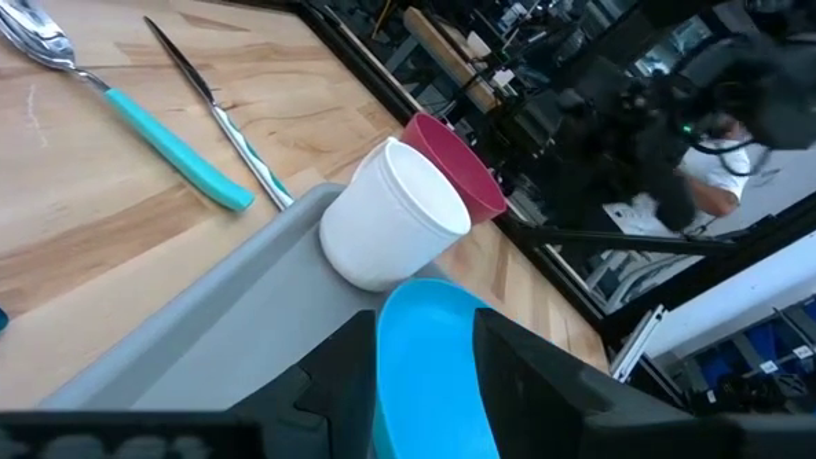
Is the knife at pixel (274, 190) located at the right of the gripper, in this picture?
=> no
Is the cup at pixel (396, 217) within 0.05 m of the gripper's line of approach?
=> yes
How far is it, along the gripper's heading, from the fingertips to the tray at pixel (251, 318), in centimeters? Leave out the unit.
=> 13.1
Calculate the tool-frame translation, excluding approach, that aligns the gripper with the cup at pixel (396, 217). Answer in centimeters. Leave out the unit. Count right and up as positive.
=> (-0.6, -2.4)
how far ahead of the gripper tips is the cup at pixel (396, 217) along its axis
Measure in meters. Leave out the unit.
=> 0.187
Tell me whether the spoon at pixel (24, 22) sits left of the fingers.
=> yes
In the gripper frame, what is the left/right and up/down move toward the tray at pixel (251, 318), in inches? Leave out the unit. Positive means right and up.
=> (-3.6, -2.7)
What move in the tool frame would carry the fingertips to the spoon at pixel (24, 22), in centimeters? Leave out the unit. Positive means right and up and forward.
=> (-22.0, 9.3, 18.4)
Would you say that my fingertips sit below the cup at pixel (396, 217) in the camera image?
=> yes
